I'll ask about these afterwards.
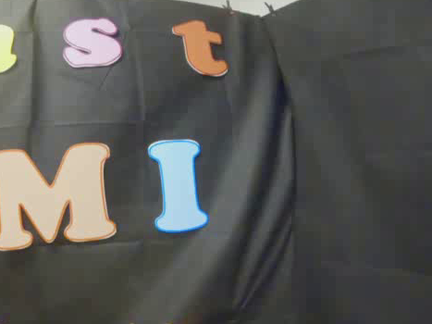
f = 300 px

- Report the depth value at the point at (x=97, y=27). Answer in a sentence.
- The point at (x=97, y=27) sits about 98.6 cm away.
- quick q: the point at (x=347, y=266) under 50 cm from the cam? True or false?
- false
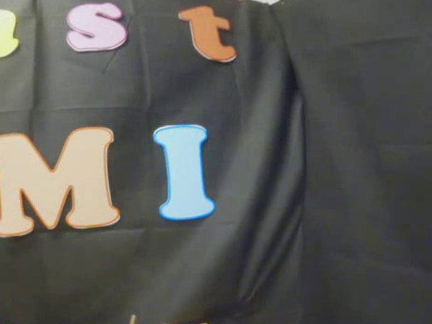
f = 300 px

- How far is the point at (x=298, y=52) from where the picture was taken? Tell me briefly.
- Around 110.3 cm.
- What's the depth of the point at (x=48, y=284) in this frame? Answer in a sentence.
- It's 68.7 cm away.
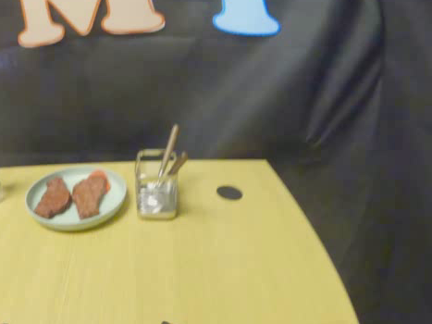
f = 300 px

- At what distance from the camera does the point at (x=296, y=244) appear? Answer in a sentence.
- The camera is 56.2 cm from the point at (x=296, y=244).
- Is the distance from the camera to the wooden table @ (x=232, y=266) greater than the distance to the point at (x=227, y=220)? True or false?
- false
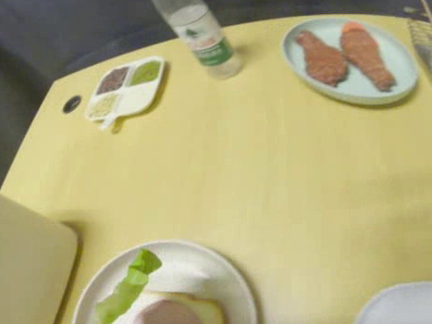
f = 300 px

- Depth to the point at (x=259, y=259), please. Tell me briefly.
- Looks like 29.4 cm.
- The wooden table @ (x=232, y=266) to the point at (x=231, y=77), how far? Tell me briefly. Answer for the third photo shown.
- Just about 53.6 cm.
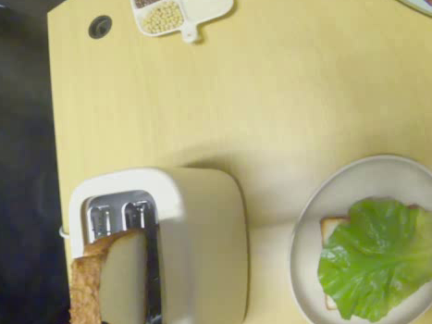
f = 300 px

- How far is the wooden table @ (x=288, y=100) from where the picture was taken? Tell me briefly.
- Depth: 35.6 cm.
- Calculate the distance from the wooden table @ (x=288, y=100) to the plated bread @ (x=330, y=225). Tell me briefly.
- Looks like 16.4 cm.
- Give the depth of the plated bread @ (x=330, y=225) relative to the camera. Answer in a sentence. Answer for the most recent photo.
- I'd say 31.1 cm.
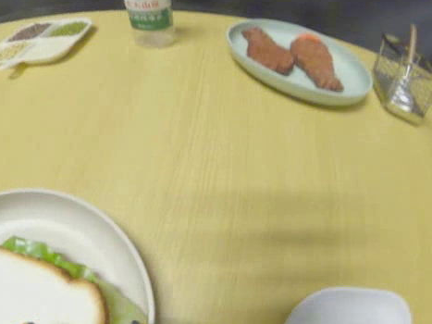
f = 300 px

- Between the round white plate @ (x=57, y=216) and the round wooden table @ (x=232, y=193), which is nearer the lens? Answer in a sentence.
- The round white plate is closer.
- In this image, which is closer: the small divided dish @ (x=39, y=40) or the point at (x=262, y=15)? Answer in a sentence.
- The small divided dish @ (x=39, y=40) is nearer.
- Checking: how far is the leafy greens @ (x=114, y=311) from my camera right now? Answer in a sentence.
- The camera is 16.0 cm from the leafy greens @ (x=114, y=311).
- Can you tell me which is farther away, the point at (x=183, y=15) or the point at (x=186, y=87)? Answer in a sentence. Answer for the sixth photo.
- The point at (x=183, y=15) is further away.
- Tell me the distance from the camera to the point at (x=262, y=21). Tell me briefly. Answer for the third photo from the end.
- Around 56.8 cm.
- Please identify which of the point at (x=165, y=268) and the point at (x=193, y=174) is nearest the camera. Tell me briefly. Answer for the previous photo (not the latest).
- the point at (x=165, y=268)
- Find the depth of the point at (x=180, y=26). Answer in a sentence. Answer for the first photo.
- It's 113.4 cm away.
